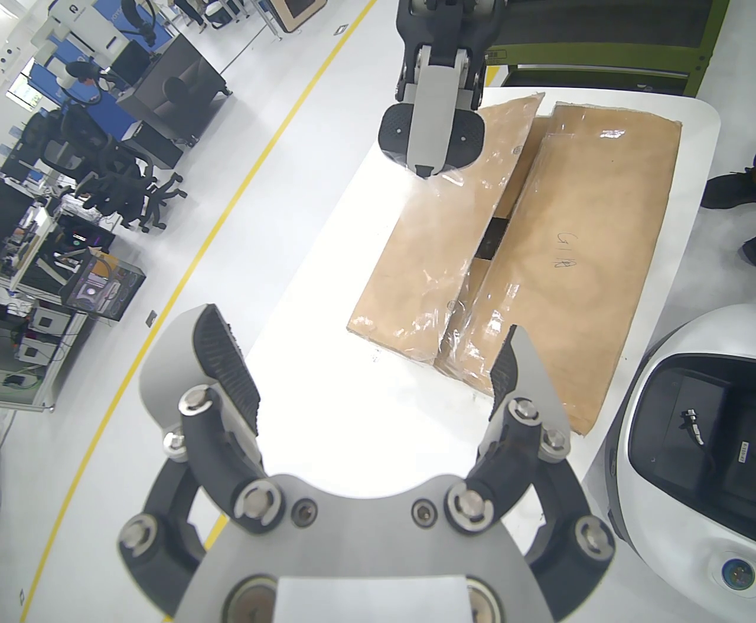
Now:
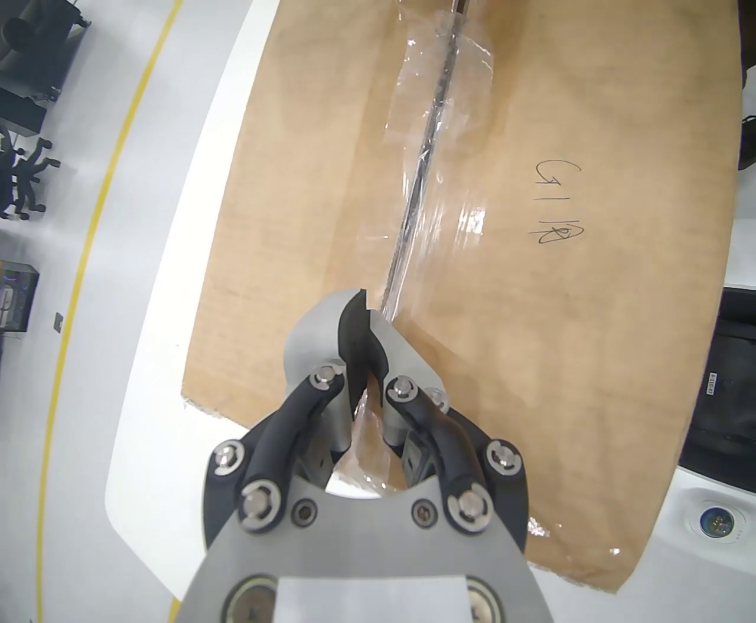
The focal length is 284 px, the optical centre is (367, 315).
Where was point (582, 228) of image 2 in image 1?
[576, 262]
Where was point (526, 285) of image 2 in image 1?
[548, 284]
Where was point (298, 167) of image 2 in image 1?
[436, 224]
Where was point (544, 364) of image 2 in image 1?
[554, 318]
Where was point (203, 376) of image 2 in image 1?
[362, 321]
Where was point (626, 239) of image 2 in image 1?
[595, 268]
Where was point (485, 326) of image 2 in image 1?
[527, 301]
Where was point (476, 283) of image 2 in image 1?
[524, 282]
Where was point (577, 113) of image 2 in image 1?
[578, 215]
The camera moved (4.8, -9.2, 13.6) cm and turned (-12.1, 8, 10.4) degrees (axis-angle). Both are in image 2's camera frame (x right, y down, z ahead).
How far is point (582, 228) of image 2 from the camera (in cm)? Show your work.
Match in image 1: (576, 262)
Lens distortion: too large to triangulate
Estimated depth ≈ 10.5 cm
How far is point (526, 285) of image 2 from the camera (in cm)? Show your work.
Match in image 1: (548, 284)
Lens distortion: small
With the camera's turn undone = (548, 284) rotated by (12.1, -8, -10.4) degrees = (491, 197)
Parallax in y = 197 − 285 = -88 px
Pixels from centre = 197 − 315 = -118 px
Depth = (focal length × move down − pixels from centre × move ahead) ÷ parallax = (284 × (-9.2) − (-118) × 13.6) ÷ (-88) = (-2612.8 − (-1604.8)) ÷ (-88) = -1008 ÷ (-88) = 11.5 cm
